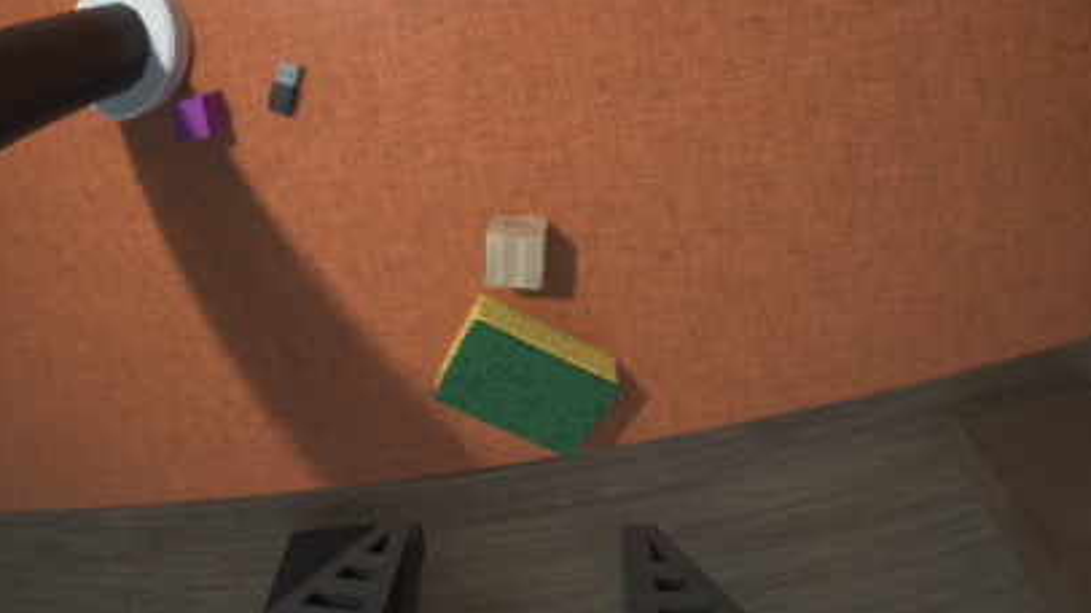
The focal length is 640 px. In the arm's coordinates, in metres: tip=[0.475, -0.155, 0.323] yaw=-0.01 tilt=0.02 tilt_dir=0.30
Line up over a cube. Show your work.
Cube: at (517, 251)
Where the gripper would land: (554, 140)
Error right in the image ≈ -0.018 m
Error up in the image ≈ -0.054 m
Image right, in the arm's axes = (cos(yaw), sin(yaw)) = (cos(-0.01), sin(-0.01)) = (1.000, -0.010)
Image up, in the arm's axes = (-sin(yaw), cos(yaw)) = (0.010, 1.000)
Move = error right × image right + error up × image up = -0.018 × (1.000, -0.010) + (-0.054) × (0.010, 1.000) = (-0.019, -0.054) m
Goal = tip + move = (0.475, -0.155) + (-0.019, -0.054) = (0.456, -0.209) m
Distance to move = √((-0.019)² + (-0.054)²) = 0.057 m
Lined up to begin with (within 0.02 m)? 0.057 ≥ 0.02, so no
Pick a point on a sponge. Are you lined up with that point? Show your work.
Sponge: at (525, 377)
Where the gripper would land: (554, 140)
Error right in the image ≈ -0.016 m
Error up in the image ≈ -0.133 m
Image right, in the arm's axes = (cos(yaw), sin(yaw)) = (cos(-0.01), sin(-0.01)) = (1.000, -0.010)
Image up, in the arm's axes = (-sin(yaw), cos(yaw)) = (0.010, 1.000)
Move = error right × image right + error up × image up = -0.016 × (1.000, -0.010) + (-0.133) × (0.010, 1.000) = (-0.017, -0.133) m
Goal = tip + move = (0.475, -0.155) + (-0.017, -0.133) = (0.458, -0.288) m
Distance to move = √((-0.017)² + (-0.133)²) = 0.134 m
Lined up (within 0.02 m)? 0.134 ≥ 0.02, so no
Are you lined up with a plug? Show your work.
Plug: at (283, 90)
Where the gripper would land: (554, 140)
Error right in the image ≈ -0.154 m
Error up in the image ≈ 0.036 m
Image right, in the arm's axes = (cos(yaw), sin(yaw)) = (cos(-0.01), sin(-0.01)) = (1.000, -0.010)
Image up, in the arm's axes = (-sin(yaw), cos(yaw)) = (0.010, 1.000)
Move = error right × image right + error up × image up = -0.154 × (1.000, -0.010) + 0.036 × (0.010, 1.000) = (-0.154, 0.038) m
Goal = tip + move = (0.475, -0.155) + (-0.154, 0.038) = (0.321, -0.117) m
Distance to move = √((-0.154)² + 0.038²) = 0.159 m
Lined up (within 0.02 m)? 0.159 ≥ 0.02, so no
